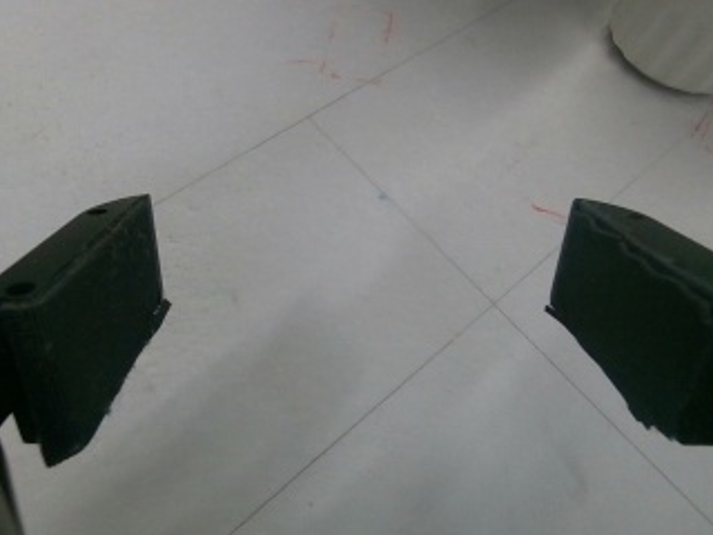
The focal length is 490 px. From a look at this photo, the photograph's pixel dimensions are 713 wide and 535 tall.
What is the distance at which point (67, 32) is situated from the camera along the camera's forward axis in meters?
0.182

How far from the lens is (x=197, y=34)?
189 millimetres

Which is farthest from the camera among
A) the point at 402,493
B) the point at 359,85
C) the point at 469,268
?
the point at 359,85

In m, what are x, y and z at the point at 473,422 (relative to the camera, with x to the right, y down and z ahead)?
(0.032, 0.043, 0.135)

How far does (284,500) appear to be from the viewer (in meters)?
0.120

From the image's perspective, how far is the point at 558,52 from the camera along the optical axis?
0.207 metres

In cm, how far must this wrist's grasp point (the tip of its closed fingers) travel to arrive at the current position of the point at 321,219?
5.3

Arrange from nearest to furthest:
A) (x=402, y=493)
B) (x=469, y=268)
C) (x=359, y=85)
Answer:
(x=402, y=493), (x=469, y=268), (x=359, y=85)

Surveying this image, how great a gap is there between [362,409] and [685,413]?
0.256 feet

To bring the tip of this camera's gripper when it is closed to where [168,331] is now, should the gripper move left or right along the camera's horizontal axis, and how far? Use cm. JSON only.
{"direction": "left", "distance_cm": 5.2}

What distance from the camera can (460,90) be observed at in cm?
19.1

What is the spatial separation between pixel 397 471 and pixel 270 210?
87 mm

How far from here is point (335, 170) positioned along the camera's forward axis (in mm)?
168

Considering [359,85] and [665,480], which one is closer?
[665,480]

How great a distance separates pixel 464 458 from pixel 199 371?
0.249 ft

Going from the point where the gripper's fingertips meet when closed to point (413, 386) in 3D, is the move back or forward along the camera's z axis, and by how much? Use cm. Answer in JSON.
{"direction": "forward", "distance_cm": 3.0}

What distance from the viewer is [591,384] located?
14.4cm

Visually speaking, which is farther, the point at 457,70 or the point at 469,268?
the point at 457,70

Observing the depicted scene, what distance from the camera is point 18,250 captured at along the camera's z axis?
141 mm

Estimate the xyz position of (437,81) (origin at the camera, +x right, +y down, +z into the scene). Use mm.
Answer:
(32, -73, 192)

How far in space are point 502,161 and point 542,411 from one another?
0.287 ft

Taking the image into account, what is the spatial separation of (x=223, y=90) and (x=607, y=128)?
5.77 inches

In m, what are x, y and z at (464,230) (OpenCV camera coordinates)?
(0.035, -0.012, 0.163)

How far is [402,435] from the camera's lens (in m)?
0.131

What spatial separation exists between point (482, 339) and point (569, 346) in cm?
2.7

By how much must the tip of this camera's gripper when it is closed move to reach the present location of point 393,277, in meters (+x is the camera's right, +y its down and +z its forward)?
(0.014, 0.008, 0.045)

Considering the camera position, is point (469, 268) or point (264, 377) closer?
point (264, 377)
